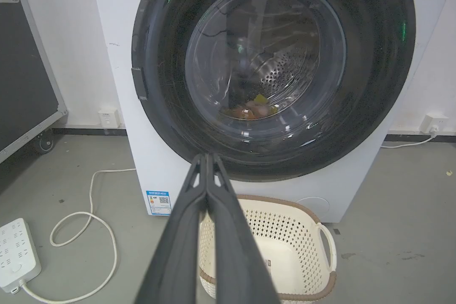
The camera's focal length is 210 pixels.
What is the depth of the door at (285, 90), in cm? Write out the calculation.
Real size: about 47.3 cm
Edge pixels: (143, 90), (400, 90)
Apparent size = 400 - 143 = 257 px
Distance from the camera = focal length * real size / apparent size = 210 * 47.3 / 257 = 38.6 cm
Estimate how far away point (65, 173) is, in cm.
91.5
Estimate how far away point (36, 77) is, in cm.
90.4
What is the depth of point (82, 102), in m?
1.082
